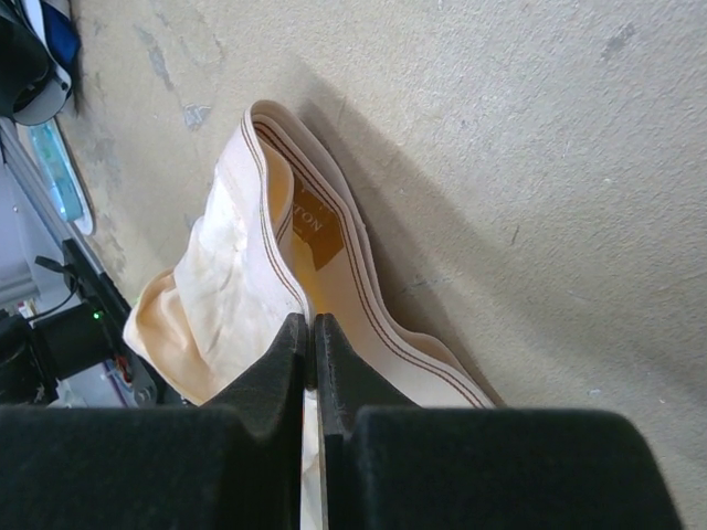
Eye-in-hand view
Need depth of the spot at (250, 409) from the camera. In mm, please. Say it as you would aloud.
Answer: seventy-five millimetres
Is the spot at (683, 133) or the spot at (197, 158) the nearer one?
Answer: the spot at (683, 133)
Are the camera and the spot at (112, 273) less than 200 millimetres apart?
Answer: no
Estimate the distance from the camera to the spot at (88, 284). In mm, please. Say it as you would aloud.
Answer: four hundred fifty-nine millimetres
Need depth of the spot at (554, 96) from the camera. In mm, please. Say it as you would aloud.
Answer: one hundred twenty-one millimetres
